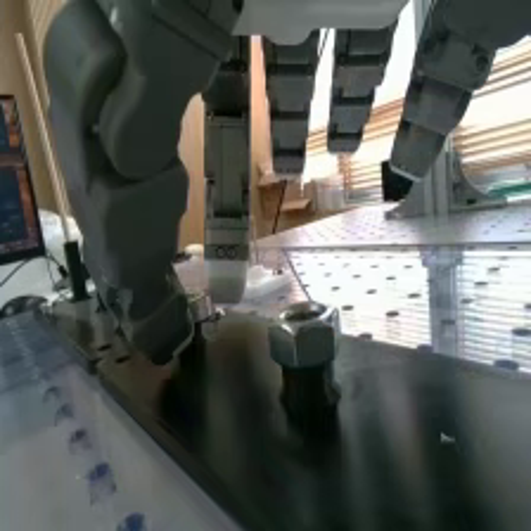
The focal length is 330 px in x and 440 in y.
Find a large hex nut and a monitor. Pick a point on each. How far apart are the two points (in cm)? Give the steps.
Large hex nut: pixel (306, 335), depth: about 8.4 cm
Monitor: pixel (20, 233), depth: about 82.4 cm
Difference across the image: about 65.1 cm
Depth difference = 82.4 - 8.4 = 74.0 cm
Distance = sqrt(difference across the image^2 + depth difference^2) = sqrt(65.1^2 + 74.0^2) = 98.6 cm
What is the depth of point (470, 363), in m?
0.095
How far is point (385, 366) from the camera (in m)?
0.102
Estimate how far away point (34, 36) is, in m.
1.949
